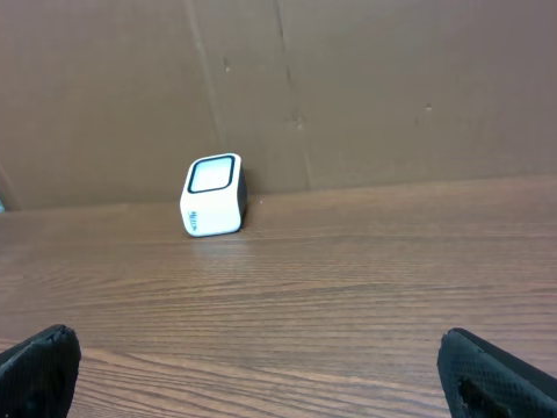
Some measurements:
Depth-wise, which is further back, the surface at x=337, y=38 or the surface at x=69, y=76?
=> The surface at x=69, y=76.
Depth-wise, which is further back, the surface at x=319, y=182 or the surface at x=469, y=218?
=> The surface at x=319, y=182.
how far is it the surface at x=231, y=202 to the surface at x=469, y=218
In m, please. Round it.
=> Approximately 0.32 m.
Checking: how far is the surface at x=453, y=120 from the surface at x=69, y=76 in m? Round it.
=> Approximately 0.68 m.
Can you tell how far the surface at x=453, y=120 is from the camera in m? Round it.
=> Approximately 0.55 m.
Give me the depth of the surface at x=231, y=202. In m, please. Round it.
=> Approximately 0.55 m.
